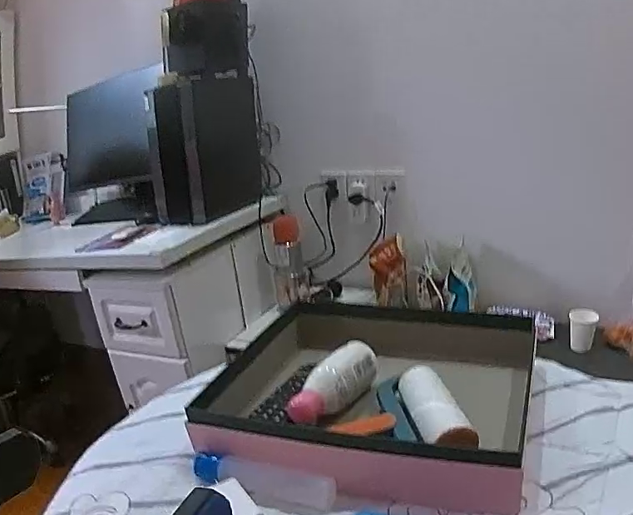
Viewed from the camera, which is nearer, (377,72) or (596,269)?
(596,269)

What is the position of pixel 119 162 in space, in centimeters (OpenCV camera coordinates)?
(-65.8, -32.6, 159.2)

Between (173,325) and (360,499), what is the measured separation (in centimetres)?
85.6

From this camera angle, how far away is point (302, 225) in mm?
1518

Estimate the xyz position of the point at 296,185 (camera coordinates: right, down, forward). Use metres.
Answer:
(-0.063, -0.211, 1.512)

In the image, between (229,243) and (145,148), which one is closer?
(229,243)

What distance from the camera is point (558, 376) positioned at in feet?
1.57

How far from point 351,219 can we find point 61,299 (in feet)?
5.34

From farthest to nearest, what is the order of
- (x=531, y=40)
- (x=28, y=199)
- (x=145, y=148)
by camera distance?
(x=28, y=199)
(x=145, y=148)
(x=531, y=40)

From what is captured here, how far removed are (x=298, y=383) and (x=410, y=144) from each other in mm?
947

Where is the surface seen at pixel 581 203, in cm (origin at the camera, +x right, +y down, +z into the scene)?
(63.4, -15.1, 113.2)

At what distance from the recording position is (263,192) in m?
1.52

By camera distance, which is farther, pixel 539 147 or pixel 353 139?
pixel 353 139

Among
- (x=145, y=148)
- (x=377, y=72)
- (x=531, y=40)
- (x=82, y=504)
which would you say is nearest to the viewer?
(x=82, y=504)

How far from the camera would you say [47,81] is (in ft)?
6.25

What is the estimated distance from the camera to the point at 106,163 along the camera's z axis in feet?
5.31

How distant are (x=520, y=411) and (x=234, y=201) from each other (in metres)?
1.07

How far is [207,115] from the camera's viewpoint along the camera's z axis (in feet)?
4.06

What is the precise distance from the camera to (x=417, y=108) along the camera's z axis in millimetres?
1278

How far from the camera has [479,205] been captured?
1.27 meters

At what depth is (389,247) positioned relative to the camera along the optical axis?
135.7 cm

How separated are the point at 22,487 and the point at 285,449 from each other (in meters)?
0.28

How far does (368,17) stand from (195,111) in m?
0.50
